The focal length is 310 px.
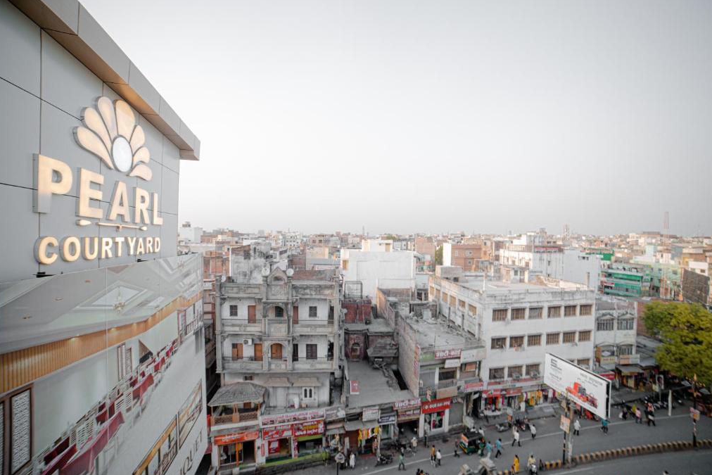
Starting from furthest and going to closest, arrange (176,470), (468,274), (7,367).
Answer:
(468,274)
(176,470)
(7,367)

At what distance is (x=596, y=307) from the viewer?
3096cm

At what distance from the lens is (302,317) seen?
21.4 m

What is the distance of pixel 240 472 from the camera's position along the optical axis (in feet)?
61.8

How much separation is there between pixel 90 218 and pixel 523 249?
66987 millimetres

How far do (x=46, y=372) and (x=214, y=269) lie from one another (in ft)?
126

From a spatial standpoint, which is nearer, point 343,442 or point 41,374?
point 41,374

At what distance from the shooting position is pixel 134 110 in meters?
6.68

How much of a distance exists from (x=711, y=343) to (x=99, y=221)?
37855 millimetres

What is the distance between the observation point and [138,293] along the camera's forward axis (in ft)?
21.0

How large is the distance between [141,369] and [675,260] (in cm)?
8178

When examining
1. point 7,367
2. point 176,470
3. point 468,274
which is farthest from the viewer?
point 468,274

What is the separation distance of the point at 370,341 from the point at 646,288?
60.9 m

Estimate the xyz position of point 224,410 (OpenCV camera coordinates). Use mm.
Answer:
(-8731, 11478, 20193)

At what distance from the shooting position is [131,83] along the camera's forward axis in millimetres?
5920

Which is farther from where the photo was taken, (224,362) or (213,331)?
(213,331)

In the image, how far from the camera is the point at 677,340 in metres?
25.5

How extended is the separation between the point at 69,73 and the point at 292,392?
69.0ft

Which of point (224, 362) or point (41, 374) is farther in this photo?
point (224, 362)

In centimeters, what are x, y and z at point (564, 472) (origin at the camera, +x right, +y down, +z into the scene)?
(1324, 1494, 1935)

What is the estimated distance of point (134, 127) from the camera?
6.62 metres

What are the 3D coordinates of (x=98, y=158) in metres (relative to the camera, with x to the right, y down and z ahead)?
(-4.57, -1.39, 5.44)

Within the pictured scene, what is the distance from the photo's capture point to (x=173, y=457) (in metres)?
8.49
